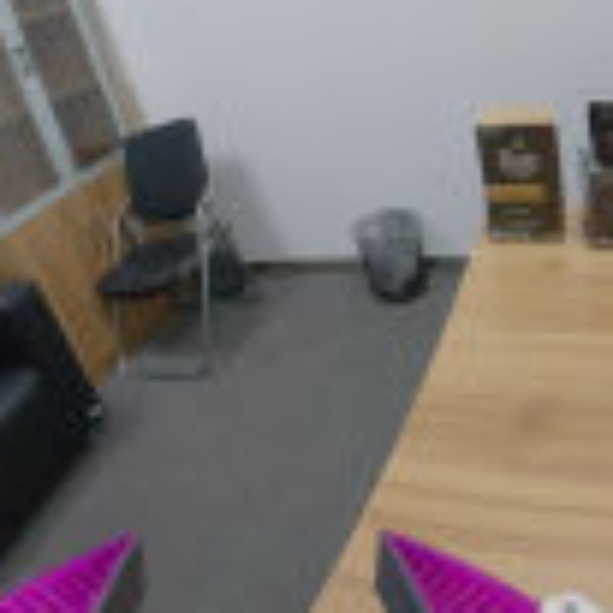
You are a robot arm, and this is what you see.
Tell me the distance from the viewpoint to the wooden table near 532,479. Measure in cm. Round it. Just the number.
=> 32
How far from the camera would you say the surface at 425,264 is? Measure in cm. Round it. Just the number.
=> 205
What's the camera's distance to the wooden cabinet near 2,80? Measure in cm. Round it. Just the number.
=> 154
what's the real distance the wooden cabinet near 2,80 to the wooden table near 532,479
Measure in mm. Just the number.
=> 1984
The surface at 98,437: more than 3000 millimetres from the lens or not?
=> no
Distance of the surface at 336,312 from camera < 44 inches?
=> no
